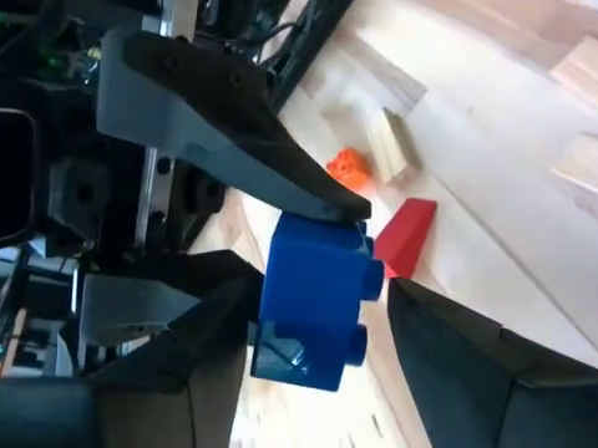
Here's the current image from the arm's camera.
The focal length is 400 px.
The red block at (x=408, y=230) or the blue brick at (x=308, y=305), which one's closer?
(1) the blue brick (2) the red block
(1) the blue brick
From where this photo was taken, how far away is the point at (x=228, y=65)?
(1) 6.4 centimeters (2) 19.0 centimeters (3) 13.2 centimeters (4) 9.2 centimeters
(3) 13.2 centimeters
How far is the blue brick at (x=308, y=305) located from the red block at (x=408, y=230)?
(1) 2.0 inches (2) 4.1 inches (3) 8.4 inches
(3) 8.4 inches
